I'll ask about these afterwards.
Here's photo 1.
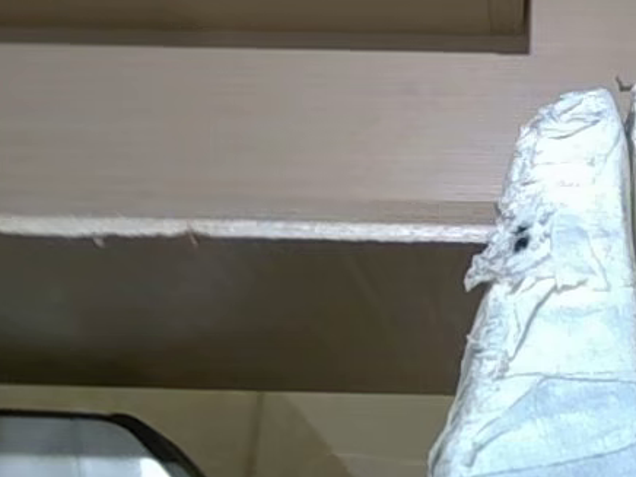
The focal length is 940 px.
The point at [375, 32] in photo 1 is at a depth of 50.4 cm.
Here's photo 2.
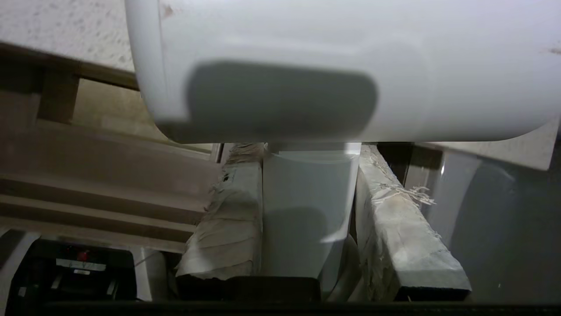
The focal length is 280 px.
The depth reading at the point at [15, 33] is 19.1 cm.
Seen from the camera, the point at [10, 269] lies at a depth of 68.3 cm.
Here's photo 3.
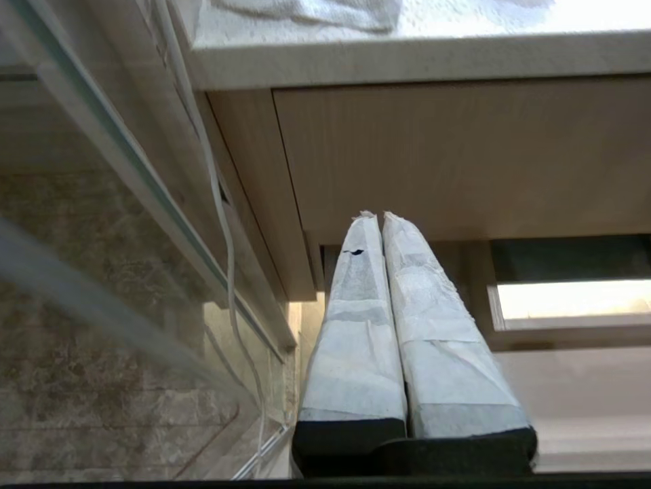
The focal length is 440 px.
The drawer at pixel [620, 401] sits 68.1 cm from the camera.
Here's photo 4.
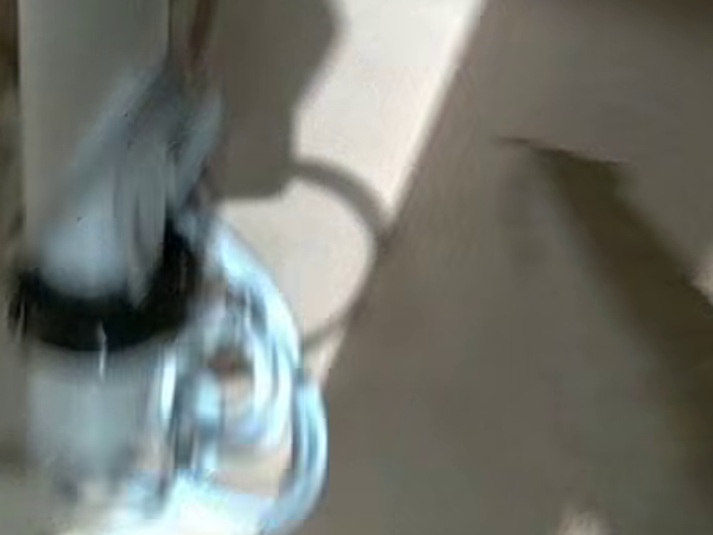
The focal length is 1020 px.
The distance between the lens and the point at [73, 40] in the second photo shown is 19.6 cm.
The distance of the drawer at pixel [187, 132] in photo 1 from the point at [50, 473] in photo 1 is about 17.4 cm.
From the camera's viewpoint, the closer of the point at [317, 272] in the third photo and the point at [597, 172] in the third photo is the point at [597, 172] in the third photo.
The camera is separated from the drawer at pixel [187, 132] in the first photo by 50.5 cm.
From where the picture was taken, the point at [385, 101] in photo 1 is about 48.9 cm away.
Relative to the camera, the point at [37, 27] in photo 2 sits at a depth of 19.3 cm.
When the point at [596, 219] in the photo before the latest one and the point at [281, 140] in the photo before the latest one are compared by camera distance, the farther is the point at [596, 219] in the photo before the latest one.
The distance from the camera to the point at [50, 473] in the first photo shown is 47.7 cm.
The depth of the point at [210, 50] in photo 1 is 52.0 cm.
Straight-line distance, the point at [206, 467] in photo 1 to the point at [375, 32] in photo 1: 33.3 cm.
